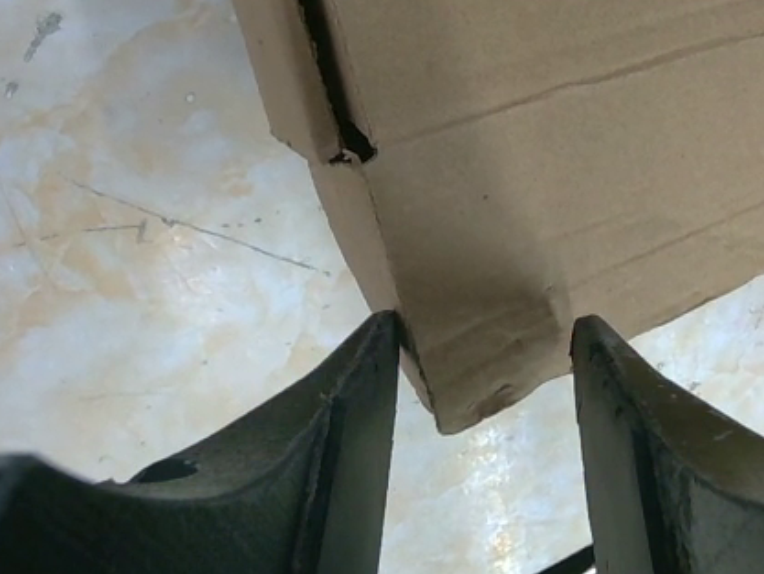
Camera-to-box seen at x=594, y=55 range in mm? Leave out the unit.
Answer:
139
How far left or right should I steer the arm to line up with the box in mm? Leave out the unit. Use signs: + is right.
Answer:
19
